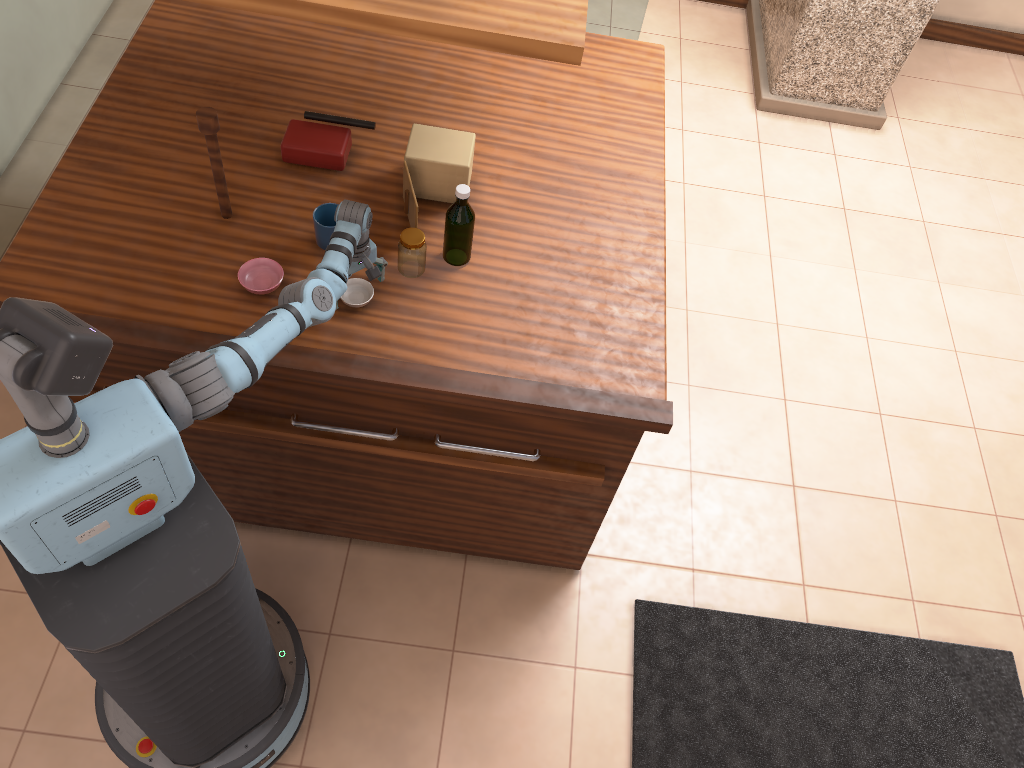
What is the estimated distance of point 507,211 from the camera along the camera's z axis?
2.23 metres

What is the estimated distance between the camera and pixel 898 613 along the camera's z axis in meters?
2.78

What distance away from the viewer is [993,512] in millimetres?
3038

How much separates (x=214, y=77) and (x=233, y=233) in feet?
1.93

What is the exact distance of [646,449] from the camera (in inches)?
118.70

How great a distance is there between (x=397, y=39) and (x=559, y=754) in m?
2.10

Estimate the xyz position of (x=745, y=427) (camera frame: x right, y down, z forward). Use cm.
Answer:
(83.0, 15.5, 311.7)

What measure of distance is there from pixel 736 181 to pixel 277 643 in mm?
2750

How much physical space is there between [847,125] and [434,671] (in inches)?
127.08

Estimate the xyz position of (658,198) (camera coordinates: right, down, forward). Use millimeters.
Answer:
(389, -492, 2325)

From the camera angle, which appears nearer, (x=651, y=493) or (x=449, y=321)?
(x=449, y=321)

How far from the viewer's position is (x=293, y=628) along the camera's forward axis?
228.5 centimetres

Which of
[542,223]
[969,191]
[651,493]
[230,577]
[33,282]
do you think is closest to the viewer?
[230,577]

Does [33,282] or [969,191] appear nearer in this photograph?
[33,282]

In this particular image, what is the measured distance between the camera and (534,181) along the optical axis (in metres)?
2.31

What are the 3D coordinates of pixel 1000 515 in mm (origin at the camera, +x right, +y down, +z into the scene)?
(1691, 455, 3034)

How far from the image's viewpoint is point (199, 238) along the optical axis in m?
2.06

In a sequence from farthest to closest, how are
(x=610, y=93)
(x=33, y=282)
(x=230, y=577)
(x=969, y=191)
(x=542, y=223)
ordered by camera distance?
(x=969, y=191), (x=610, y=93), (x=542, y=223), (x=33, y=282), (x=230, y=577)

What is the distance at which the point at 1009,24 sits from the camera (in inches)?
183.00

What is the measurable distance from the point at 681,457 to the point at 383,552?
3.487ft

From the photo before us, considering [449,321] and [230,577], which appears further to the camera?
[449,321]

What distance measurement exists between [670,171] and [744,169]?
1.149 ft

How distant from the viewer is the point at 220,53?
2449mm
